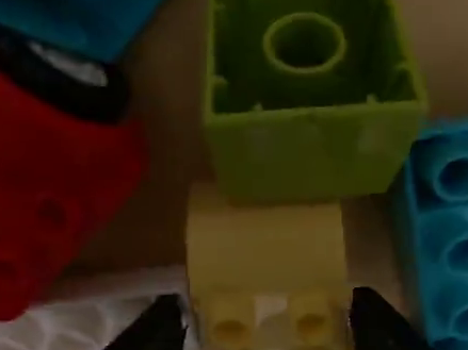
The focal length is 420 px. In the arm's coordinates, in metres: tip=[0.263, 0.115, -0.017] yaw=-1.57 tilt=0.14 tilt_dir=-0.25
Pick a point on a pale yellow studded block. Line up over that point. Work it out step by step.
Pale yellow studded block: at (273, 329)
Where the gripper would land: (269, 313)
Error right in the picture ≈ 0.001 m
Error up in the picture ≈ 0.001 m
Picture right, in the arm's axes = (cos(yaw), sin(yaw)) = (cos(-1.57), sin(-1.57)) = (0.001, -1.000)
Picture up, in the arm's axes = (-sin(yaw), cos(yaw)) = (1.000, 0.001)
Move = error right × picture right + error up × picture up = 0.001 × (0.001, -1.000) + 0.001 × (1.000, 0.001) = (0.001, -0.001) m
New position = tip + move = (0.263, 0.115) + (0.001, -0.001) = (0.264, 0.114) m
Length of the move = √(0.001² + (-0.001)²) = 0.001 m
Lined up already (within 0.02 m)? 0.001 < 0.02, so yes
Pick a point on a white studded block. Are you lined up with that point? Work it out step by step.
White studded block: at (55, 339)
Where the gripper would land: (269, 313)
Error right in the picture ≈ -0.049 m
Error up in the picture ≈ -0.007 m
Picture right, in the arm's axes = (cos(yaw), sin(yaw)) = (cos(-1.57), sin(-1.57)) = (0.001, -1.000)
Picture up, in the arm's axes = (-sin(yaw), cos(yaw)) = (1.000, 0.001)
Move = error right × picture right + error up × picture up = -0.049 × (0.001, -1.000) + (-0.007) × (1.000, 0.001) = (-0.007, 0.049) m
New position = tip + move = (0.263, 0.115) + (-0.007, 0.049) = (0.256, 0.164) m
Length of the move = √((-0.007)² + 0.049²) = 0.049 m
Lined up (within 0.02 m)? 0.049 ≥ 0.02, so no
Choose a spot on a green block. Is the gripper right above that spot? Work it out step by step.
Green block: at (311, 142)
Where the gripper would land: (269, 313)
Error right in the picture ≈ 0.006 m
Error up in the picture ≈ 0.045 m
Picture right, in the arm's axes = (cos(yaw), sin(yaw)) = (cos(-1.57), sin(-1.57)) = (0.001, -1.000)
Picture up, in the arm's axes = (-sin(yaw), cos(yaw)) = (1.000, 0.001)
Move = error right × picture right + error up × picture up = 0.006 × (0.001, -1.000) + 0.045 × (1.000, 0.001) = (0.045, -0.006) m
New position = tip + move = (0.263, 0.115) + (0.045, -0.006) = (0.308, 0.109) m
Length of the move = √(0.045² + (-0.006)²) = 0.045 m
Lined up (within 0.02 m)? 0.045 ≥ 0.02, so no
